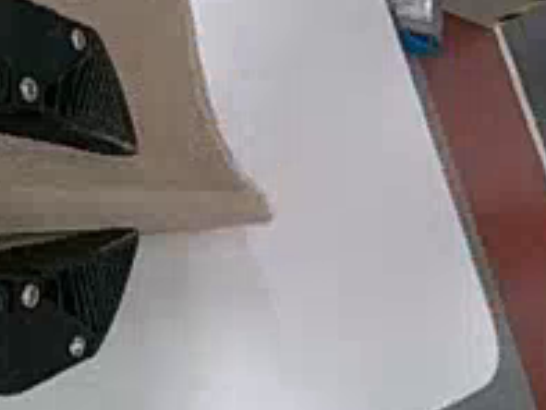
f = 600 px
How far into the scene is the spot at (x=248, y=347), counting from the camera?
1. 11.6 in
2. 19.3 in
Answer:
1. 11.6 in
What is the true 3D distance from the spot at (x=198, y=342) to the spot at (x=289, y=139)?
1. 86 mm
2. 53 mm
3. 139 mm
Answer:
3. 139 mm
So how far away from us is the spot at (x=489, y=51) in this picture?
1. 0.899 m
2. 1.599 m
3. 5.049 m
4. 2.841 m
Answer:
4. 2.841 m
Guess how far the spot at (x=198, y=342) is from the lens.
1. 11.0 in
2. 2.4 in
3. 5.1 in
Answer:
1. 11.0 in
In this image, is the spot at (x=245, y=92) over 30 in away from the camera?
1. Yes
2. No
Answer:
2. No
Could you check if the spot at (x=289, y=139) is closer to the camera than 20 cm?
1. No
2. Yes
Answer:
1. No
